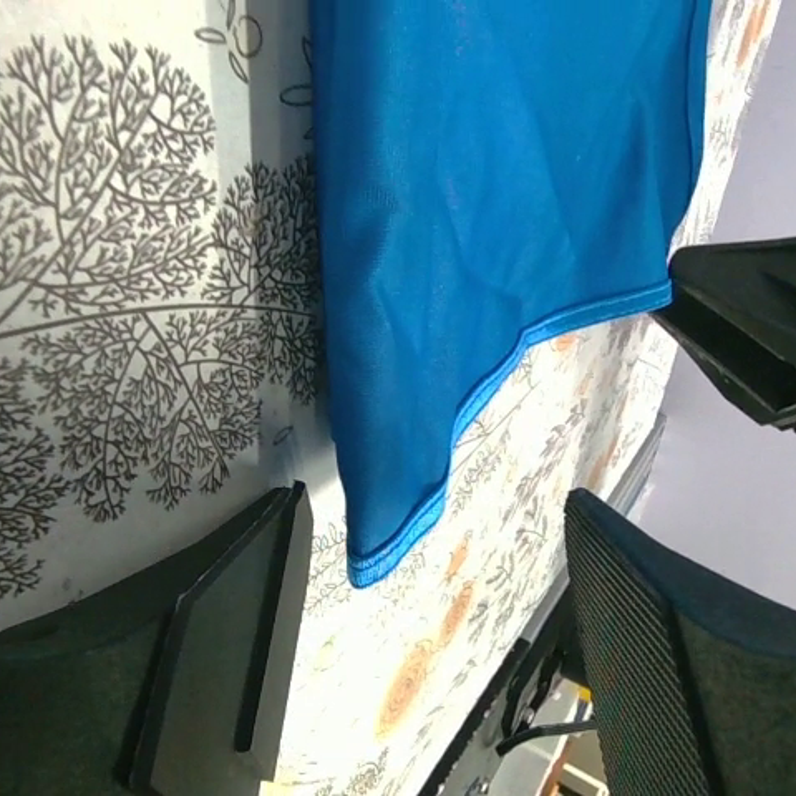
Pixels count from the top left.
Looking at the image, does the cloth at (509, 111) sit to the right of the end effector? (Y/N) -> Y.
By how much should the gripper move forward to bring its tips level with the cloth at (509, 111), in inches? -> 3.1 inches.
